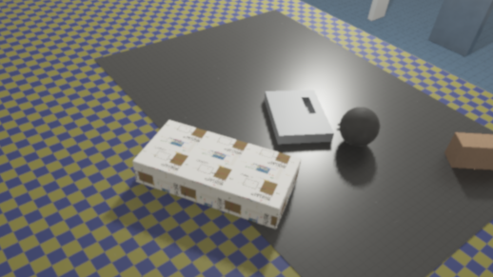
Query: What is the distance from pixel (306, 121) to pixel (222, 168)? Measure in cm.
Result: 18.2
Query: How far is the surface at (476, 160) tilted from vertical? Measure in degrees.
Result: 0
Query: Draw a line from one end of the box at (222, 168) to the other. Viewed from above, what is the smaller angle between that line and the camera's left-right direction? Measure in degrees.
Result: 21
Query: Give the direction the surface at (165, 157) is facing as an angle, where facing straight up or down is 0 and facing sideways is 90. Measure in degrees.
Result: 0
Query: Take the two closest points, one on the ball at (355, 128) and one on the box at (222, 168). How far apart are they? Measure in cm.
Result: 9.7
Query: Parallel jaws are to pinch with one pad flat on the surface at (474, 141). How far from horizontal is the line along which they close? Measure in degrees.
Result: 90
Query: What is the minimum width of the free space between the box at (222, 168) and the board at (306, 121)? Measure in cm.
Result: 5.8
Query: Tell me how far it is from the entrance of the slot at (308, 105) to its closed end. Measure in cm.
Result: 1.1
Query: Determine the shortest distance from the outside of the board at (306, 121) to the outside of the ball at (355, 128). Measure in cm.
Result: 0.8
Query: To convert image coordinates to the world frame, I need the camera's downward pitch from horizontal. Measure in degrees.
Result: 39
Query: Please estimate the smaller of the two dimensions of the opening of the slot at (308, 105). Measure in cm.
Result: 1.3
